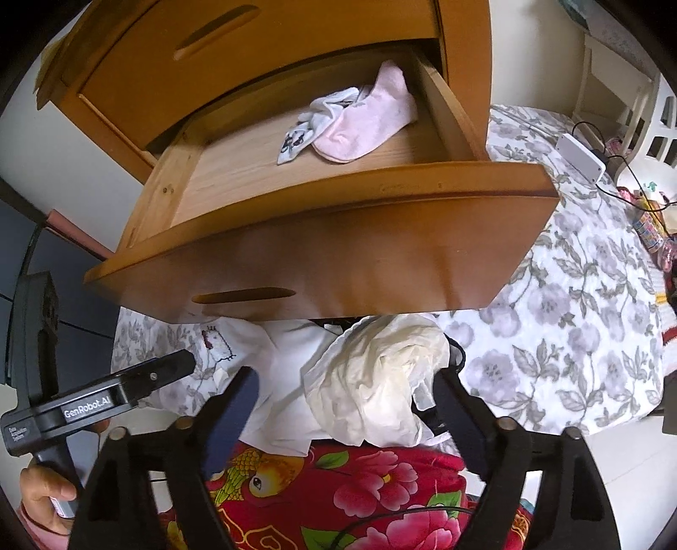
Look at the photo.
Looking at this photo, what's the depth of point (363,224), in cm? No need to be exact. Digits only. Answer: 10
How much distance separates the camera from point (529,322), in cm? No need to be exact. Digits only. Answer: 28
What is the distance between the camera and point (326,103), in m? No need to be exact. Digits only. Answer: 0.22
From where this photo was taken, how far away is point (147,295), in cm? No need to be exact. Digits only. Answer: 19
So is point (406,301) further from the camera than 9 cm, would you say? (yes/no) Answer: Yes
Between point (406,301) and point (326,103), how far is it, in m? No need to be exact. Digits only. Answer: 0.22
